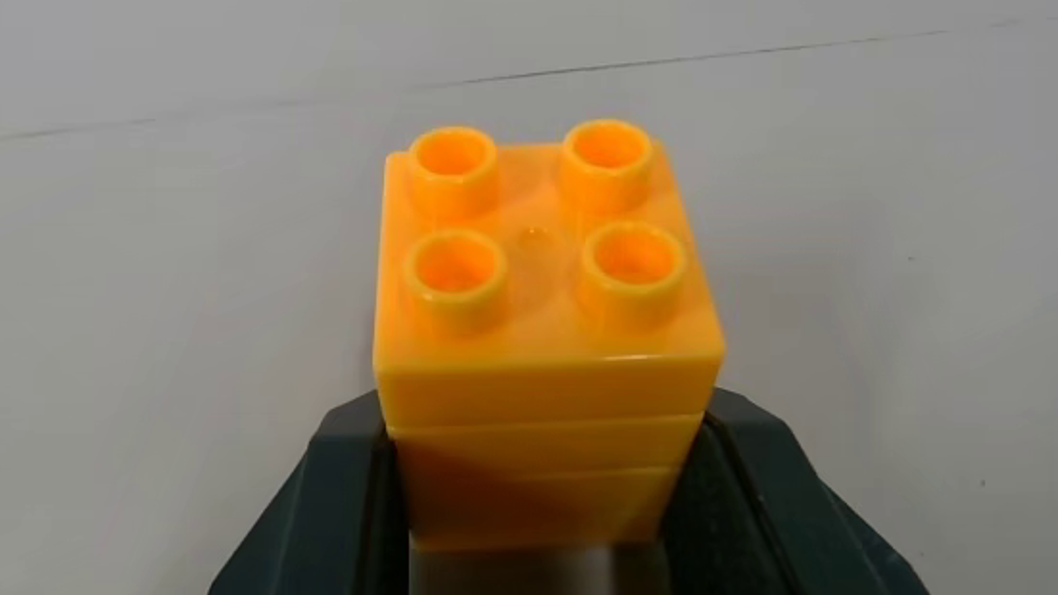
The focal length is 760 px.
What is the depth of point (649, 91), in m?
0.15
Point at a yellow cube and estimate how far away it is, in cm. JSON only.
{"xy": [548, 336], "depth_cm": 6.9}
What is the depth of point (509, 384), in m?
0.07
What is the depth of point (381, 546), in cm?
6.4
